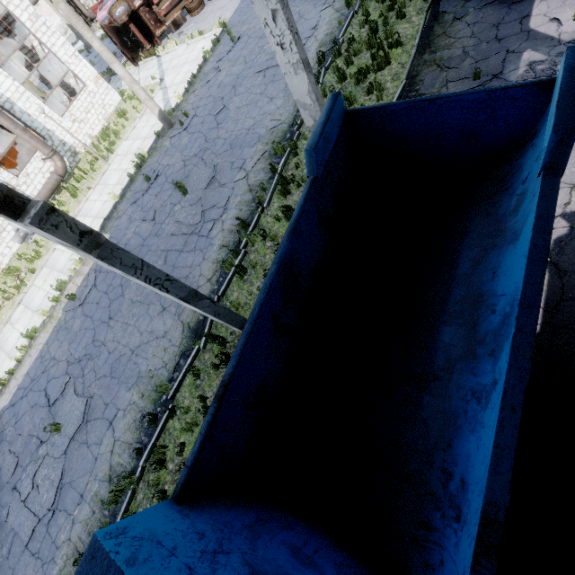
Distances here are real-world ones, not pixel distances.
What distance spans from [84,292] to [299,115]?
35.0 ft

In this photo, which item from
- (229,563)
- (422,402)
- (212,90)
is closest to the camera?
(229,563)

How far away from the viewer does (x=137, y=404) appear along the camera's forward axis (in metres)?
7.91

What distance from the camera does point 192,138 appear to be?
42.1ft

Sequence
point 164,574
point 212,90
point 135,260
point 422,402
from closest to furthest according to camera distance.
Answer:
point 164,574
point 422,402
point 135,260
point 212,90

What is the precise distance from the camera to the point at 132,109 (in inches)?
709

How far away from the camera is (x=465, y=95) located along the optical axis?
359cm

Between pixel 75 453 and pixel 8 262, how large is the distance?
14598mm

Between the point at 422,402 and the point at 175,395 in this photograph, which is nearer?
the point at 422,402

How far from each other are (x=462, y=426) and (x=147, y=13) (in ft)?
92.3

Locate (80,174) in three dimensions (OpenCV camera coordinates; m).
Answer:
(-11.82, -6.43, 16.41)

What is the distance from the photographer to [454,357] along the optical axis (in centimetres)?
339

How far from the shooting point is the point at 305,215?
161 inches

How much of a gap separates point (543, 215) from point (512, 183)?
130 centimetres

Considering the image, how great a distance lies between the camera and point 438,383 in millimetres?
3408

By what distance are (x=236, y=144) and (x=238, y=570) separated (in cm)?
1178

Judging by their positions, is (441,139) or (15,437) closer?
(441,139)

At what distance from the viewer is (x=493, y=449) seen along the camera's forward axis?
2166 millimetres

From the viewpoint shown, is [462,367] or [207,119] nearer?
[462,367]

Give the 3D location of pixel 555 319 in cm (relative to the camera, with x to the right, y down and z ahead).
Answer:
(437, 52, 468)

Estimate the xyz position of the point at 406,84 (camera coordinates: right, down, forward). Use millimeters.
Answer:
(3455, -5906, 8344)

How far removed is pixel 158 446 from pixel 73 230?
5.63m

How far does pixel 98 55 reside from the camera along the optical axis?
29.4 meters
